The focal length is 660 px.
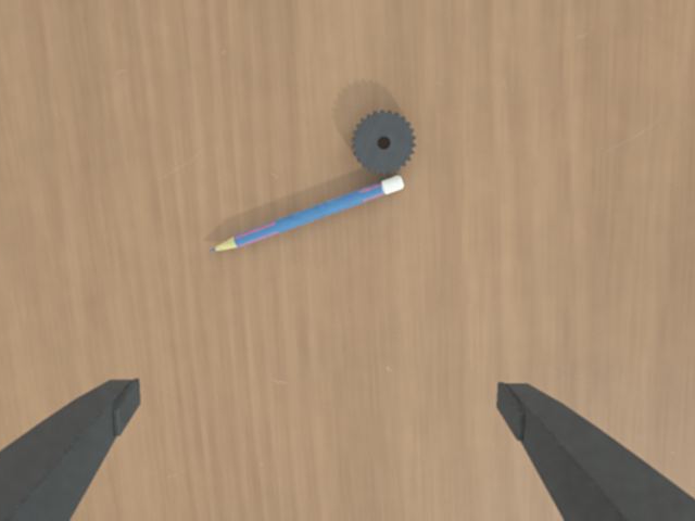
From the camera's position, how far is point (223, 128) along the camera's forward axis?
13.53 inches

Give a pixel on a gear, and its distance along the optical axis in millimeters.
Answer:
[395,145], 336 millimeters

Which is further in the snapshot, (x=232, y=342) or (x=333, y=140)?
(x=232, y=342)

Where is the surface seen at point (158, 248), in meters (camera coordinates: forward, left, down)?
(0.358, 0.104, -0.007)

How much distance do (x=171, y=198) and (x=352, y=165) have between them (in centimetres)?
9.9

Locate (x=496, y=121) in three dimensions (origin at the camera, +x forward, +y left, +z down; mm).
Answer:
(343, -76, -71)

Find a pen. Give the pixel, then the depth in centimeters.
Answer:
(313, 213), 34.6 centimeters

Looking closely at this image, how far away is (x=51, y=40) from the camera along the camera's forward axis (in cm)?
33.3

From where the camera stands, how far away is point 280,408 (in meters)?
0.38

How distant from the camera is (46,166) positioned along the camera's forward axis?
0.35 meters

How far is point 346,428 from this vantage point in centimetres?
38.1

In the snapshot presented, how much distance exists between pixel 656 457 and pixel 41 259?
1.188 ft

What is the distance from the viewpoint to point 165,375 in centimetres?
37.4

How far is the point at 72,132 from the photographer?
344 millimetres

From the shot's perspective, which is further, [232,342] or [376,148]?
[232,342]

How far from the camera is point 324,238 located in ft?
1.17

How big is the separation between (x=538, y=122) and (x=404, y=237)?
89 millimetres

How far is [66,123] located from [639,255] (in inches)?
12.21
